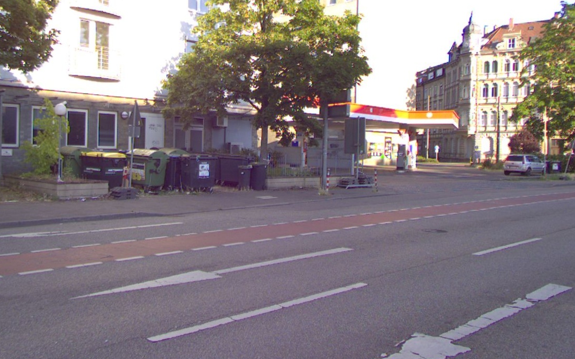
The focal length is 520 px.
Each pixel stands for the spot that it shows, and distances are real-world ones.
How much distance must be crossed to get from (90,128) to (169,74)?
4.51 m

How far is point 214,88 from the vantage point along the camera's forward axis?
1905cm

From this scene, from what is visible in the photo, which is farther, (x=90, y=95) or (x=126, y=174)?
(x=90, y=95)

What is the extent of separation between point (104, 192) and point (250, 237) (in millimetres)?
7758

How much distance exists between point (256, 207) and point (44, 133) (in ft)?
25.7

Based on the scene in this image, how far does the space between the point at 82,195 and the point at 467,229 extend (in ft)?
34.0

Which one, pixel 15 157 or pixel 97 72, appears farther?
pixel 97 72

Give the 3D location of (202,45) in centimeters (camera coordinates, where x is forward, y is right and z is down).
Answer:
(1903, -318, -486)

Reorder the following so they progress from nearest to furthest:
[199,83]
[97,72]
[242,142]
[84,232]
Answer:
[84,232] → [199,83] → [97,72] → [242,142]

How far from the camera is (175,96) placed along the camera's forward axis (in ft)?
66.2

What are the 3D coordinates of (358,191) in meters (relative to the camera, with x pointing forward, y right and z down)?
(21.36, 2.74, 0.45)

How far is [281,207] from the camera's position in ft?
51.0

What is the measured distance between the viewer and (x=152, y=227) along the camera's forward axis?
34.9 ft

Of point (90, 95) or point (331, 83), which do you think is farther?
point (90, 95)

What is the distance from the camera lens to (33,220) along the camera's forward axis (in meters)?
11.0

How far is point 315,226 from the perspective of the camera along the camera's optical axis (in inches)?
445

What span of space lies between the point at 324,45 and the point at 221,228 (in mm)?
12611

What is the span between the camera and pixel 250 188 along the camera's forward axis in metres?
20.1

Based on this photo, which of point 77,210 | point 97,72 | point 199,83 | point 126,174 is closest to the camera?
point 77,210

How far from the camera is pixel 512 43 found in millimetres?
85241

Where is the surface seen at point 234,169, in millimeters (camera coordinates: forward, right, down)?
(20877, -2179, -379)

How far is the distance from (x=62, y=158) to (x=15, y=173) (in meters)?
4.32

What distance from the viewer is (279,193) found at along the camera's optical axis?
1922 cm
